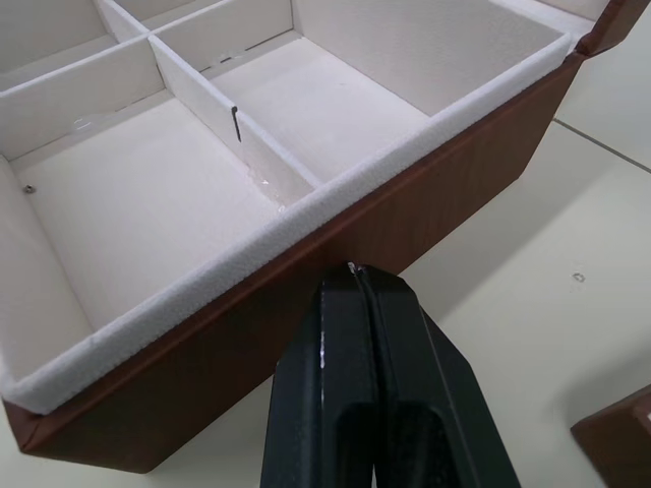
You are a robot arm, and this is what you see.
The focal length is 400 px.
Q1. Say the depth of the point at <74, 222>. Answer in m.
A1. Around 0.156 m.

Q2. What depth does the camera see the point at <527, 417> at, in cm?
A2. 11.1 cm.

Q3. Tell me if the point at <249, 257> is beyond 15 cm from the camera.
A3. No.

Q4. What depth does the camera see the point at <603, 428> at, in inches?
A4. About 4.0 in from the camera.

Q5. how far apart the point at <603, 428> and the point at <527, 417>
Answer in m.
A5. Just about 0.018 m.

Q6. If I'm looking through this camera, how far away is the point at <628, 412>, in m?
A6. Depth: 0.093 m.

